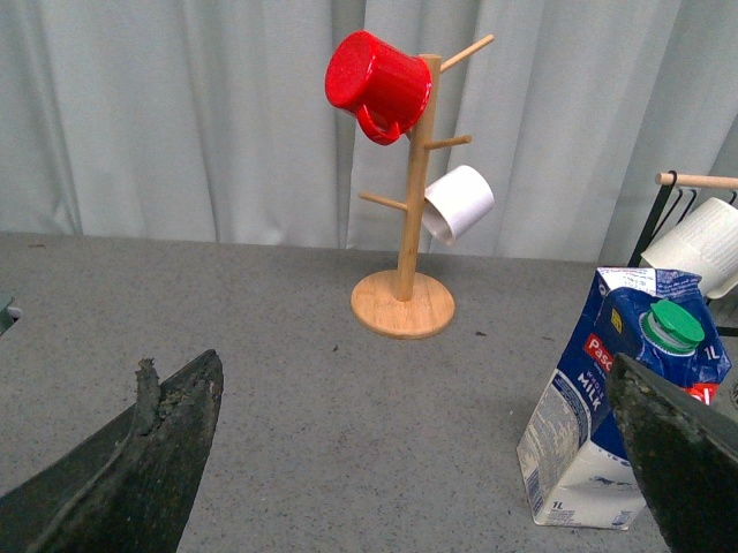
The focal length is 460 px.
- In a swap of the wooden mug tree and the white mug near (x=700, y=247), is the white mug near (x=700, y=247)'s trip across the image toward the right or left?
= left
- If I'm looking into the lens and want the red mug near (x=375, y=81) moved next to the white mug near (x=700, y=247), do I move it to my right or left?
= left
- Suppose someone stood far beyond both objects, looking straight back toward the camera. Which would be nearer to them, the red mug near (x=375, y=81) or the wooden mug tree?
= the wooden mug tree
